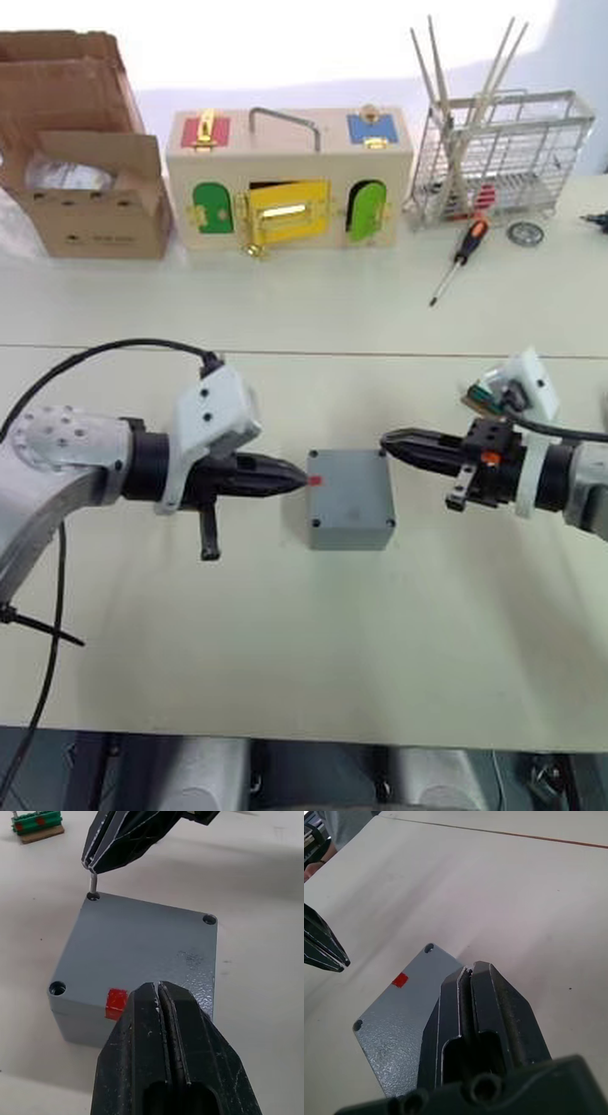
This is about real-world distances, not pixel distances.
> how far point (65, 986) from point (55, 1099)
Straight line: 6.7 centimetres.
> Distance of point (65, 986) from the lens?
12.8 centimetres from the camera.
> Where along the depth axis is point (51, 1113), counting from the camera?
Looks like 14.6 centimetres.
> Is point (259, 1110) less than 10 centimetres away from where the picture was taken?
Yep
